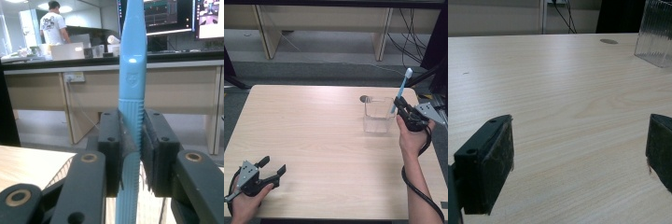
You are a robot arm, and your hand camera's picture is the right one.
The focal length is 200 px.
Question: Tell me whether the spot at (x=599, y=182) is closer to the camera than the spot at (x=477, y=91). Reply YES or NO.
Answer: YES.

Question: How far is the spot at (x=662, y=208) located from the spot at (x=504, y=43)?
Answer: 394 mm.

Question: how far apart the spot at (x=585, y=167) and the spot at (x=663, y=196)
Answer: 63 mm.

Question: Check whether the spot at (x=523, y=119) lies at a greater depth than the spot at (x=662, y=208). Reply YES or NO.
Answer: YES.

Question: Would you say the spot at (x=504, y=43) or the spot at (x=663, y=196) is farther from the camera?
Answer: The spot at (x=504, y=43).

